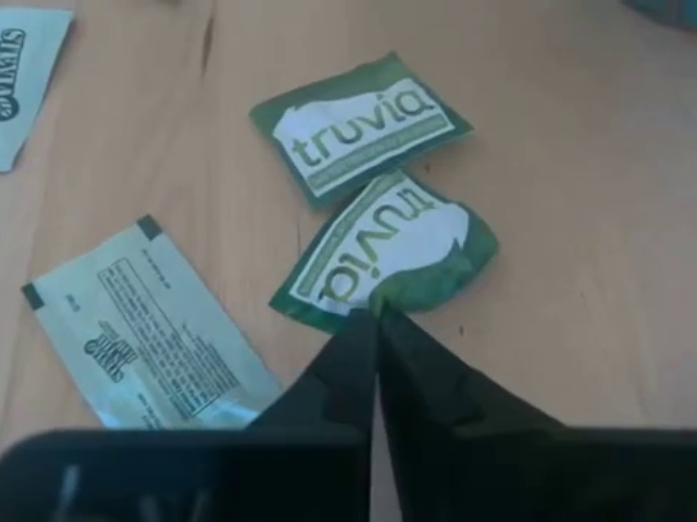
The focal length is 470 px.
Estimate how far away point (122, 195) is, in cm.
11.3
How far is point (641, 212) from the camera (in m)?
0.12
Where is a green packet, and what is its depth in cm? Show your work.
Location: (353, 123)
Edge pixels: (283, 160), (426, 85)
Apparent span = √((426 − 283)² + (160 − 85)²) = 161 px
Physical span ≈ 4.3 cm
Depth = focal length × physical span / apparent span = 470 × 4.3 / 161 = 12.6 cm
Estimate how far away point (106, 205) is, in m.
0.11
